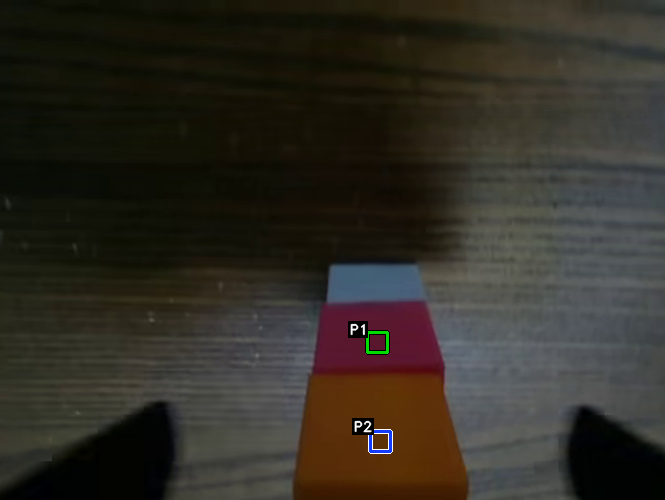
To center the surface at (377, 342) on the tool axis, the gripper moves 2 mm right and 15 mm up.
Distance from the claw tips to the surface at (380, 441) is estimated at 23 mm.
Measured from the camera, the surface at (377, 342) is 100 mm away.
